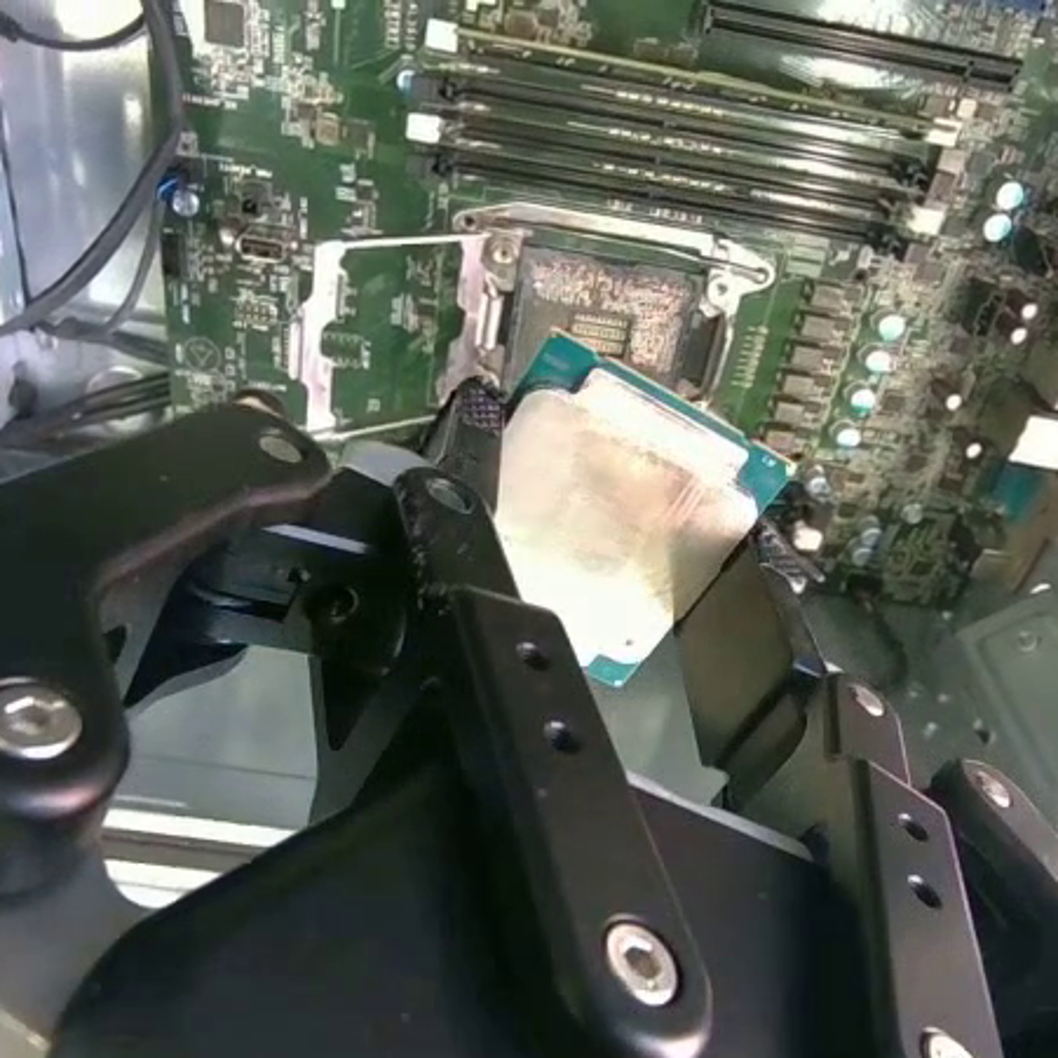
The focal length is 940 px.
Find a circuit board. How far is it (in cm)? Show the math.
Position in the image: (747, 198)
Opposite edges: (165, 236), (1056, 308)
Size in the image = √((1056 − 165)² + (308 − 236)²) = 894 px
Real size ≈ 28.5 cm
Distance = focal length × real size ÷ size in the image = 940 × 28.5 ÷ 894 = 30.0 cm
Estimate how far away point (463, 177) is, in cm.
28.1
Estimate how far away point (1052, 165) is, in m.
0.28
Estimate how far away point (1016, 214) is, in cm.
28.3
